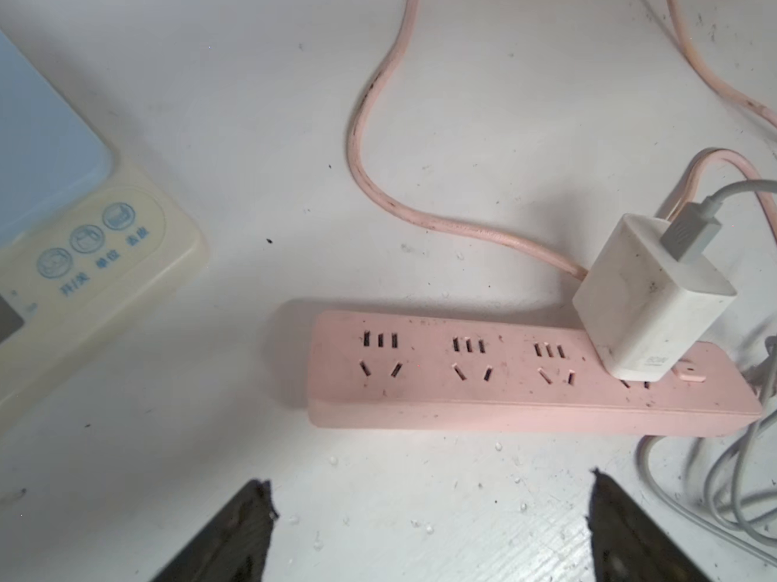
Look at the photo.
<question>Splitting the image down the middle, would the right piece hold more or less of the scale at 24,243 than the left piece?
A: less
B: more</question>
<answer>A</answer>
<question>Sweeping your eyes across this photo in one direction, from which side, left or right, should you start so that the white charger cube at 649,301 is seen before the pink power strip?
A: left
B: right</question>
<answer>B</answer>
<question>If the pink power strip started tipping sideways toward the white charger cube at 649,301, which side of the pink power strip, left or right as the camera sees it, would need a brace?
A: left
B: right</question>
<answer>B</answer>
